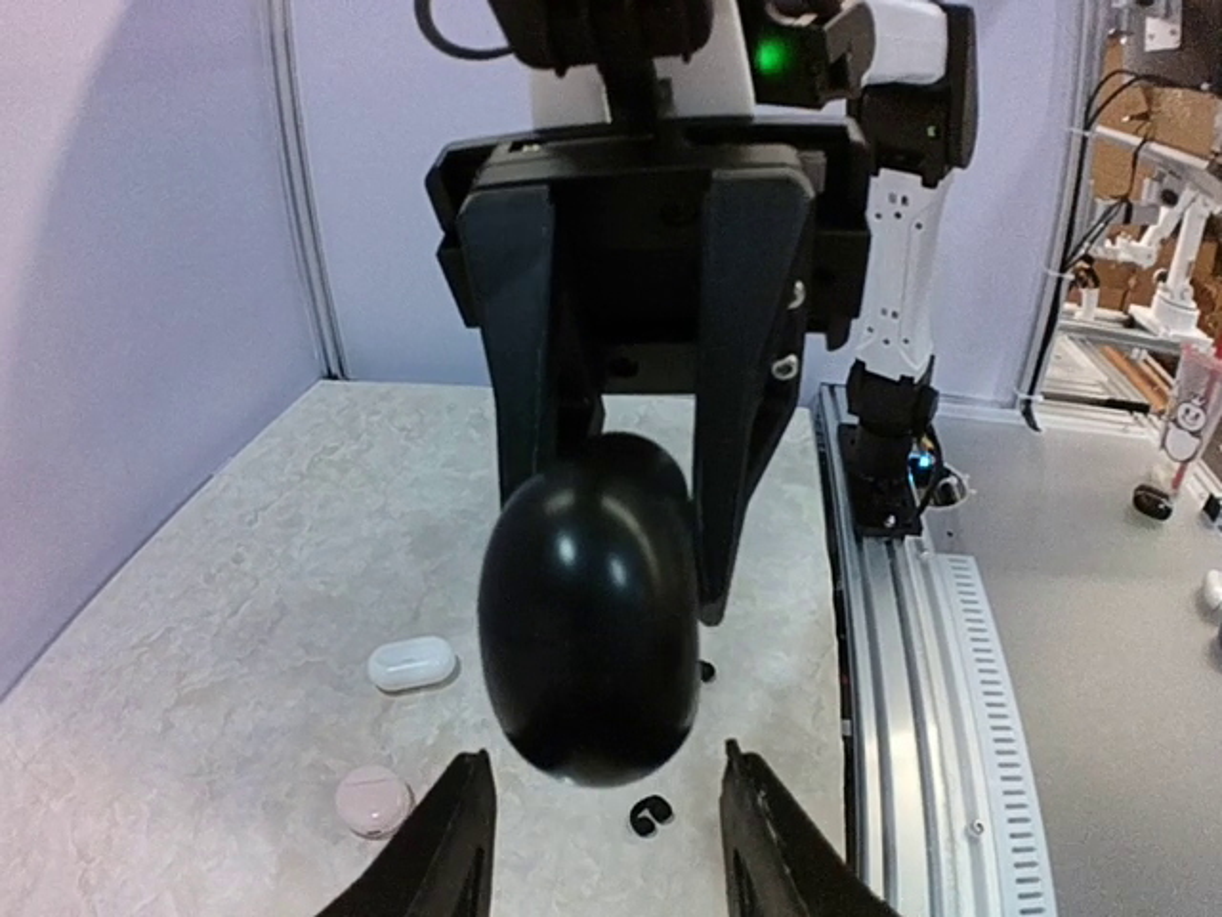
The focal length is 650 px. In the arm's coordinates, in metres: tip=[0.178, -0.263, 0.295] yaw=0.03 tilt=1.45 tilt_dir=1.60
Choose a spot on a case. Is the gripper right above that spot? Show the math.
Case: pixel (587, 608)
Going straight down, the gripper lands at: (607, 786)
Gap right in the picture: about -0.001 m
Gap up in the picture: about -0.008 m (as if seen from straight overhead; perspective puts the point's pixel above the landing spot)
Picture right, in the arm's axes = (cos(yaw), sin(yaw)) = (cos(0.03), sin(0.03)) = (1.000, 0.030)
Picture up, in the arm's axes = (-sin(yaw), cos(yaw)) = (-0.030, 1.000)
Move = gap right * picture right + gap up * picture up = -0.001 * (1.000, 0.030) + (-0.008) * (-0.030, 1.000) = (-0.001, -0.008) m
Goal = tip + move = (0.178, -0.263) + (-0.001, -0.008) = (0.177, -0.271) m
Distance to move = sqrt((-0.001)^2 + (-0.008)^2) = 0.008 m
Lined up (within 0.02 m)? 0.008 < 0.02, so yes
